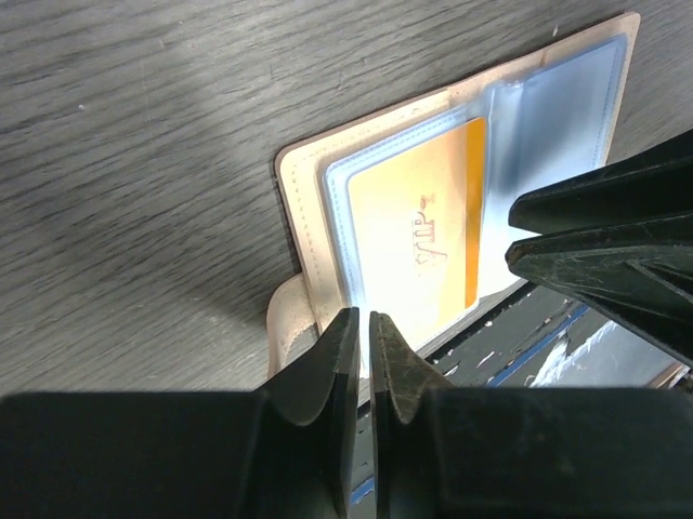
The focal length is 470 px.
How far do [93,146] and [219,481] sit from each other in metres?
0.085

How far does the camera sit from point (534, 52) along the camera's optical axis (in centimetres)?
15.5

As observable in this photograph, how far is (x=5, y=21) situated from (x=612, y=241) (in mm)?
150

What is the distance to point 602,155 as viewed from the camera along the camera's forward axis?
0.213 metres

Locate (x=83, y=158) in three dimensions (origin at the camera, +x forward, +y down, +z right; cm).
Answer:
(9.7, -2.0, -5.3)

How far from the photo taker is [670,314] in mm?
152

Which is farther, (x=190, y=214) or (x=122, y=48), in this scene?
(x=190, y=214)

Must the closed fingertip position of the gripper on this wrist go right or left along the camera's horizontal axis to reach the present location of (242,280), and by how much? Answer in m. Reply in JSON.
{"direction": "left", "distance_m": 0.034}

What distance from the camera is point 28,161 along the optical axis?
92 mm

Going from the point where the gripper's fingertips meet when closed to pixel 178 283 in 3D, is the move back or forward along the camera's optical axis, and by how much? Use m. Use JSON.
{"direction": "back", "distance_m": 0.026}

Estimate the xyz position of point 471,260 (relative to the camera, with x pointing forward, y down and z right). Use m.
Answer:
(0.190, 0.000, 0.052)

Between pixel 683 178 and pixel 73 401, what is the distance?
0.557 ft

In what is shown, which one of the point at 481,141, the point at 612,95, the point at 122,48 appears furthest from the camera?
the point at 612,95

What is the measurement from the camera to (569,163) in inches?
7.82

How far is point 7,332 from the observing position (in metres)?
0.105

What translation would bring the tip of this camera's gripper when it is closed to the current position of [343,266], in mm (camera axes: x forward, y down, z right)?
(1, -17, -5)

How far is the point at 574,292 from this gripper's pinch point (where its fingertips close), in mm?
74

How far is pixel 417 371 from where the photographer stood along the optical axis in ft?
0.300

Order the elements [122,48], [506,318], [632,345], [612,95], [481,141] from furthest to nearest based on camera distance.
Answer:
[632,345], [506,318], [612,95], [481,141], [122,48]

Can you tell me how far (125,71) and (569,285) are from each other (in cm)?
14.0

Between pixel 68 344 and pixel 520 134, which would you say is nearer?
pixel 68 344

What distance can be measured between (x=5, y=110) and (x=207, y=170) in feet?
0.128

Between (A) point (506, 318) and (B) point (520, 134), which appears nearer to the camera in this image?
(B) point (520, 134)

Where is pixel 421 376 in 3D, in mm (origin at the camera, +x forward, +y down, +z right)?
(88, 22, 14)

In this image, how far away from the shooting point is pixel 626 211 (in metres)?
0.156

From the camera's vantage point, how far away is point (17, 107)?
8.7 centimetres
